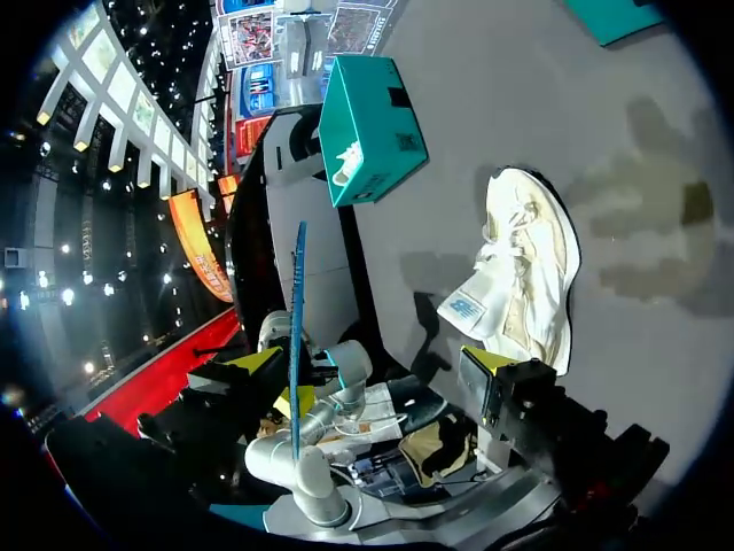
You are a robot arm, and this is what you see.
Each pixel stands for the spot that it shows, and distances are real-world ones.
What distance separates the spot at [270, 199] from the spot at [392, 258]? 219 cm
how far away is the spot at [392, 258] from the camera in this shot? 76 cm
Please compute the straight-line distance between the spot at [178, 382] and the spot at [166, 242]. 369 cm
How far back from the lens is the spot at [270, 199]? 246 cm
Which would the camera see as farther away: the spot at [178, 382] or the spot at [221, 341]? the spot at [221, 341]
